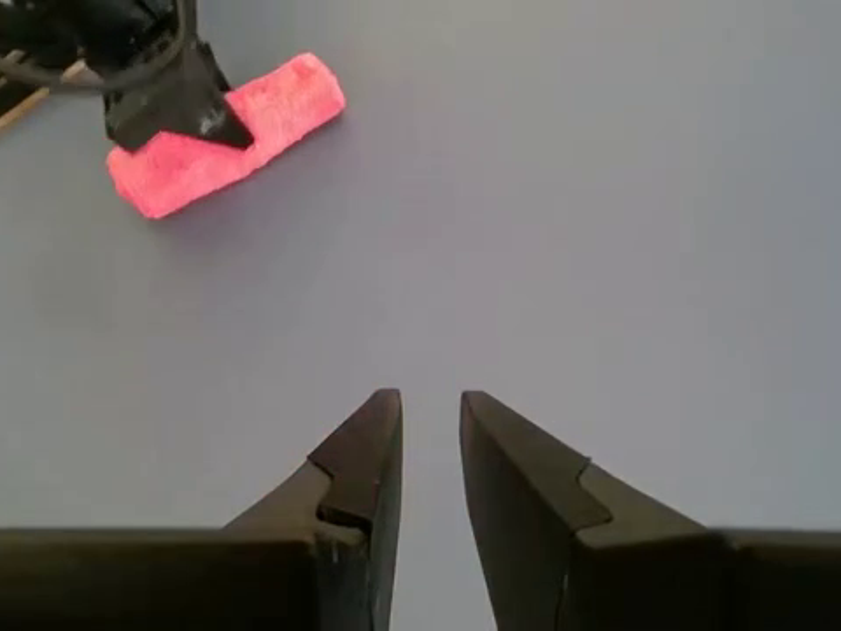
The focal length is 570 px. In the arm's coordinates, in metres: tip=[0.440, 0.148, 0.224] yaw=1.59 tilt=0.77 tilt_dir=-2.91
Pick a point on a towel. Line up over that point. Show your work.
Towel: at (284, 113)
Spot straight below the gripper: (476, 502)
Error right in the image ≈ -0.113 m
Error up in the image ≈ 0.258 m
Image right, in the arm's axes = (cos(yaw), sin(yaw)) = (cos(1.59), sin(1.59)) = (-0.019, 1.000)
Image up, in the arm's axes = (-sin(yaw), cos(yaw)) = (-1.000, -0.019)
Move = error right × image right + error up × image up = -0.113 × (-0.019, 1.000) + 0.258 × (-1.000, -0.019) = (-0.256, -0.118) m
New position = tip + move = (0.440, 0.148) + (-0.256, -0.118) = (0.184, 0.030) m
Length of the move = √((-0.256)² + (-0.118)²) = 0.282 m
Lined up before the move (within 0.02 m)? 0.282 ≥ 0.02, so no
